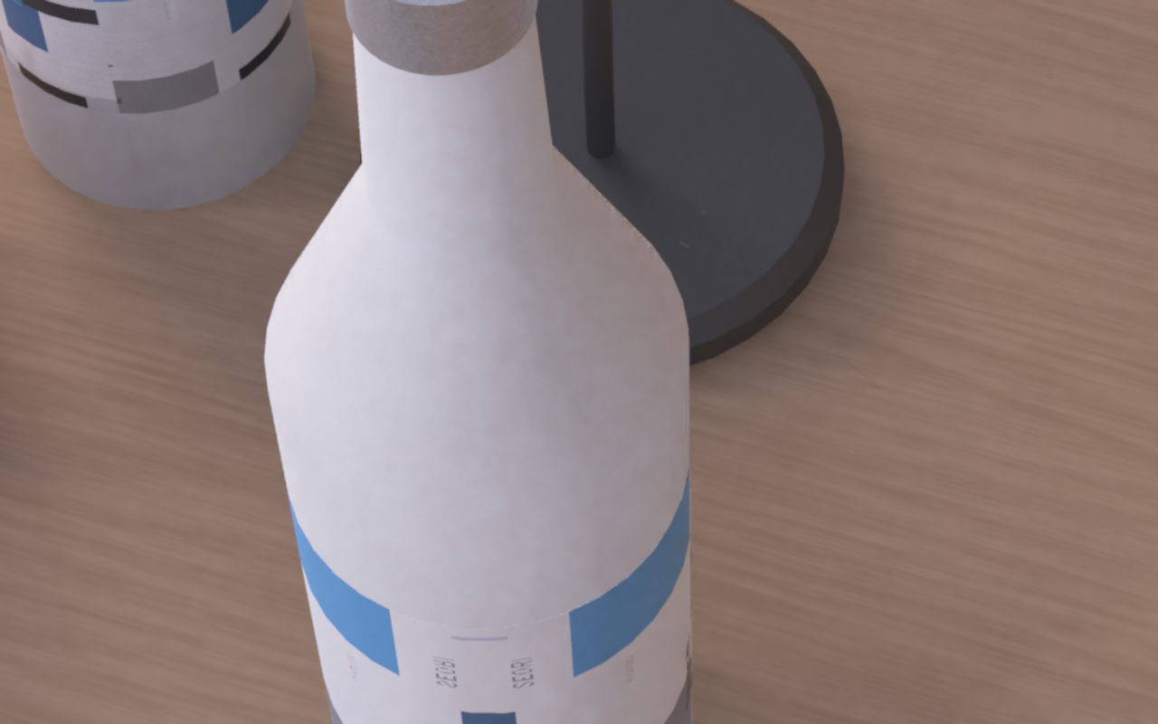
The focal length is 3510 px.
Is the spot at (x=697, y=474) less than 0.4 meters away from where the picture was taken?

no

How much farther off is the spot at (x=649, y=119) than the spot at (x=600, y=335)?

around 0.265 meters

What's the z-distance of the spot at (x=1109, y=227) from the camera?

around 0.864 meters

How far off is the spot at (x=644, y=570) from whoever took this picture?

around 0.647 meters

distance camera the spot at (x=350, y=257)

around 0.590 meters

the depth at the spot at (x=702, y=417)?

around 0.837 meters

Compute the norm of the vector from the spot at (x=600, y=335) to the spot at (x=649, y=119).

around 0.271 meters

